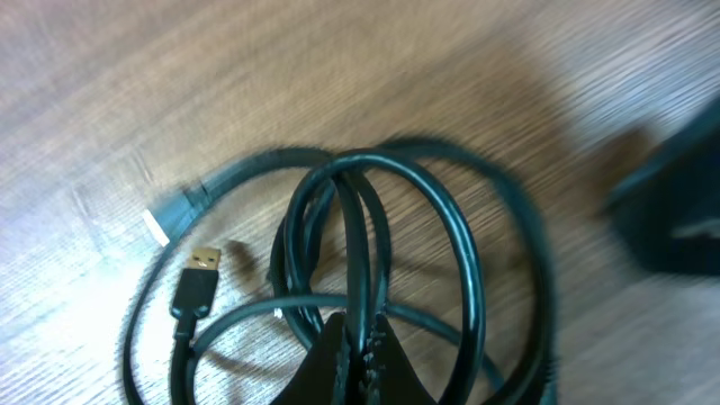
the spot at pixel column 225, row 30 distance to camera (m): 0.191
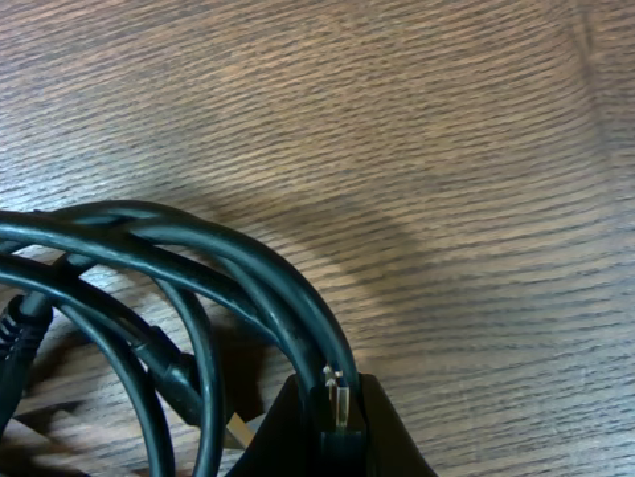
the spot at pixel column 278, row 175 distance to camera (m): 0.115
